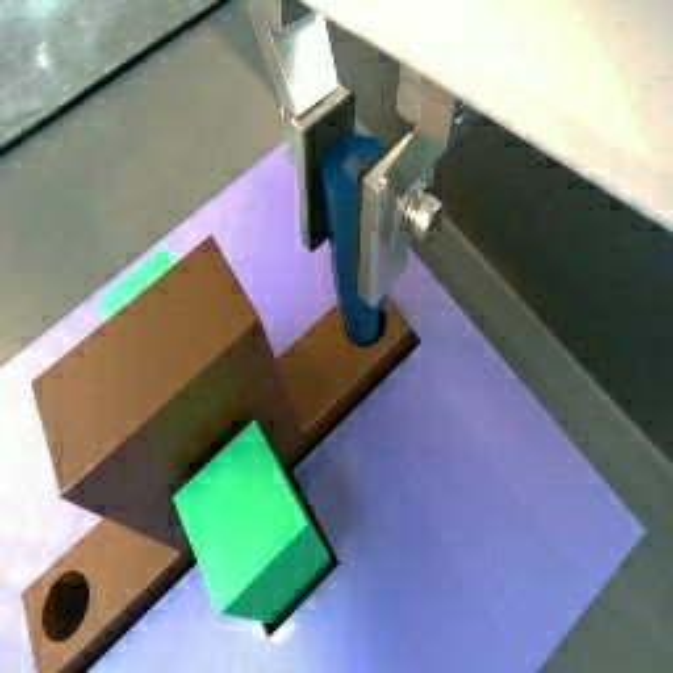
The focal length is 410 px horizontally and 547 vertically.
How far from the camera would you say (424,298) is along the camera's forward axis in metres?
0.20

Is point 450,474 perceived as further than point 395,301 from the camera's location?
No

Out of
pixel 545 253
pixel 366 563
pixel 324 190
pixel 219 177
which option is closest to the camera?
pixel 324 190

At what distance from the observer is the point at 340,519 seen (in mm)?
167

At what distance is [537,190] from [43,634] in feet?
0.90

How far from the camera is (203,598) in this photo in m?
0.16

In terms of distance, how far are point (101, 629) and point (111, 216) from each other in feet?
0.80

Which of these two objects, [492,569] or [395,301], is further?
[395,301]

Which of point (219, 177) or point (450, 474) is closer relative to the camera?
point (450, 474)

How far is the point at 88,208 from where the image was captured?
0.33 metres

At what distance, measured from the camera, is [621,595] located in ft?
0.63

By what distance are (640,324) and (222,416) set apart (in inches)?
7.98

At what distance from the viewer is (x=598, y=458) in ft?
0.70

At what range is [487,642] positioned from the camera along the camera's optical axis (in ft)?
0.47

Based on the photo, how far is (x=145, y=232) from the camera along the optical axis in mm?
310

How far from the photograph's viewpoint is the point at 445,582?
154mm

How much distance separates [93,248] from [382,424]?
0.836 ft

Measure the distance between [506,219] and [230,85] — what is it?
0.25m

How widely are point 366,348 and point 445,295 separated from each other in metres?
0.05

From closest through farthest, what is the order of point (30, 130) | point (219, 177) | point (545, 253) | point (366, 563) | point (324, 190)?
1. point (324, 190)
2. point (366, 563)
3. point (545, 253)
4. point (219, 177)
5. point (30, 130)

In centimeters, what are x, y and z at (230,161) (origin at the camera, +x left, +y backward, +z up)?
(7.9, -32.7, 10.5)

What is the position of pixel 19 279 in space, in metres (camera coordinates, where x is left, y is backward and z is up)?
(0.235, -0.308, 0.032)

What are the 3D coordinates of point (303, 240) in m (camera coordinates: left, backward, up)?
(0.009, -0.151, 0.026)
